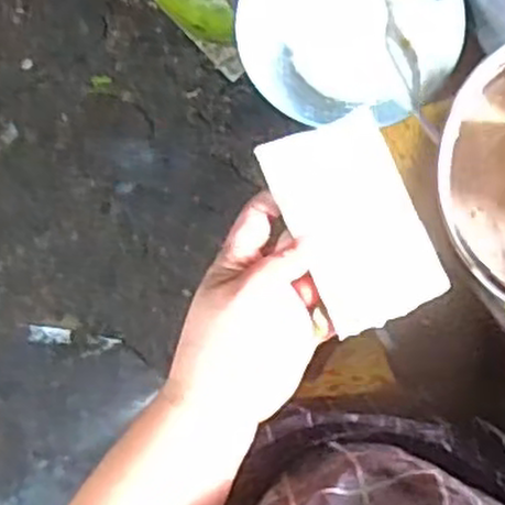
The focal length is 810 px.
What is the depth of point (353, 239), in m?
0.451
